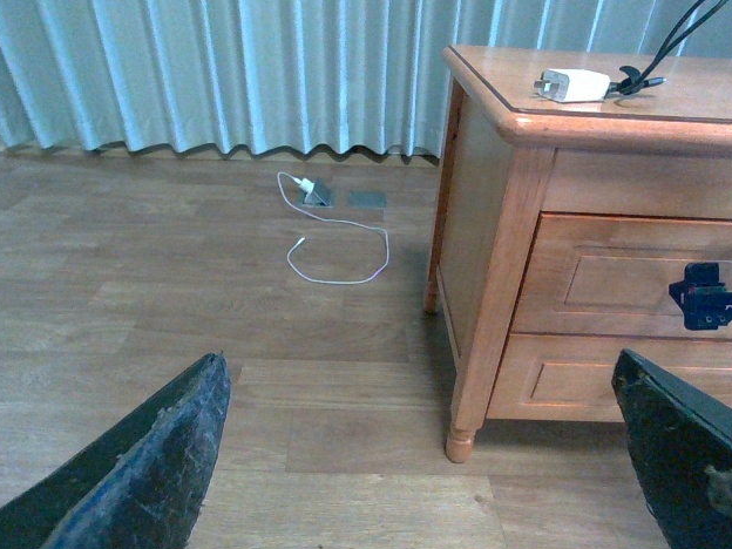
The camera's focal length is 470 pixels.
Input: For the log: distance between the surface at (283, 51) and the surface at (557, 397)? A rough figure will do.
Output: 1.41 metres.
Input: How much farther away does the surface at (53, 263) sit than the surface at (466, 529)? A rough figure will do.
Output: 0.49 metres.
Input: how far away is the surface at (283, 51) from the camera in this shot
A rough figure will do.
Output: 1.55 metres.
Input: depth from camera for the surface at (404, 22)
A rough figure will do.
Output: 1.51 metres.
